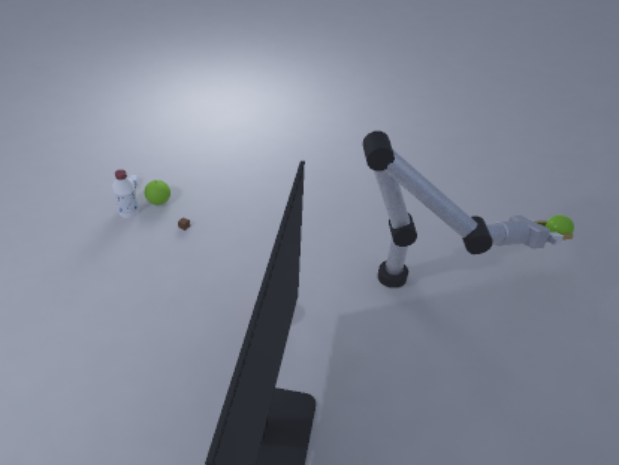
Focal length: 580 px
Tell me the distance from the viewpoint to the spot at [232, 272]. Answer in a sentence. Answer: Looking through the camera, the spot at [232, 272] is about 1.50 metres away.
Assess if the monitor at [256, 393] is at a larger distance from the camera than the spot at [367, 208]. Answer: no
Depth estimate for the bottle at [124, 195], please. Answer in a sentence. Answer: From the look of it, the bottle at [124, 195] is 1.58 metres from the camera.
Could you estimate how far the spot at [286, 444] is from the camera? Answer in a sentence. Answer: From the look of it, the spot at [286, 444] is 1.13 metres from the camera.
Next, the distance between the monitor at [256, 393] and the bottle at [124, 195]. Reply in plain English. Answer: Straight-line distance, the monitor at [256, 393] to the bottle at [124, 195]: 0.89 metres.
